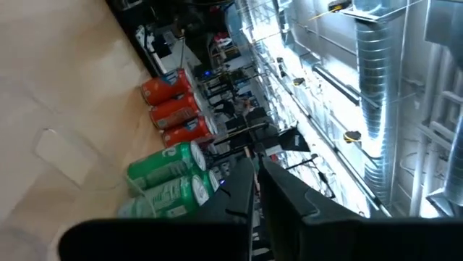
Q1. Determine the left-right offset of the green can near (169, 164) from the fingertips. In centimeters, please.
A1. left: 10.3 centimetres

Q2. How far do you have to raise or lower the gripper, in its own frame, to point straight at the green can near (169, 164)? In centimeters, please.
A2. down: 12.4 centimetres

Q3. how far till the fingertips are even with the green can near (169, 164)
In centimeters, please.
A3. 23.2 centimetres

